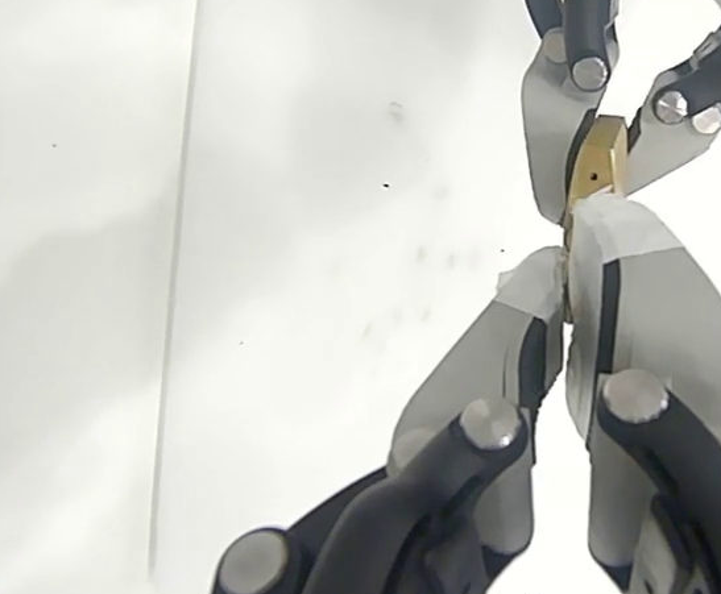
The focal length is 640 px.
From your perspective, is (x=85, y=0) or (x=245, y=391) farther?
(x=245, y=391)

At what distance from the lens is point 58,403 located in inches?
9.96

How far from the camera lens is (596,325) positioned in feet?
0.31

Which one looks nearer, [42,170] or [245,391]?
[42,170]

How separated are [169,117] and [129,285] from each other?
0.201 ft

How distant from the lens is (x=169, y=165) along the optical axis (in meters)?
0.24

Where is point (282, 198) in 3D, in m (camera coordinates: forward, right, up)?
(0.258, -0.028, 0.039)

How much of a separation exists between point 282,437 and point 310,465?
0.071 feet

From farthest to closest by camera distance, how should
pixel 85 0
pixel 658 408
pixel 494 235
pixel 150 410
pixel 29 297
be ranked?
pixel 494 235 > pixel 150 410 > pixel 29 297 > pixel 85 0 > pixel 658 408

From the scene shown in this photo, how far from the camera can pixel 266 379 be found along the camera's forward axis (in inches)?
11.01

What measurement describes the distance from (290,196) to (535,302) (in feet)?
0.56

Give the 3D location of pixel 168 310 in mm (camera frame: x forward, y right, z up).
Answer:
(256, -68, -5)

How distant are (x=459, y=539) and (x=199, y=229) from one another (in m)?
0.19

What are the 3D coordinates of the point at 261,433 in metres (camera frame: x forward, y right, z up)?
(0.287, -0.039, -0.058)

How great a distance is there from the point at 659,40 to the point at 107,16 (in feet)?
0.88

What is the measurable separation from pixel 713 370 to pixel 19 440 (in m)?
0.24

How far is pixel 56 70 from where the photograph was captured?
0.721 feet

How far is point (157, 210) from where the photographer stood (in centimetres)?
24.4

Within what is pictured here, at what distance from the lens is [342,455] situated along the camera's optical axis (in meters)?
0.31

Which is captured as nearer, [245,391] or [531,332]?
[531,332]

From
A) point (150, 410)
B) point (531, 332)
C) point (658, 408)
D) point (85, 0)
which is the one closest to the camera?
point (658, 408)

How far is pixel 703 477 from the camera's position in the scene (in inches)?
2.73

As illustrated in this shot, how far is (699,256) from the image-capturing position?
1.266 feet
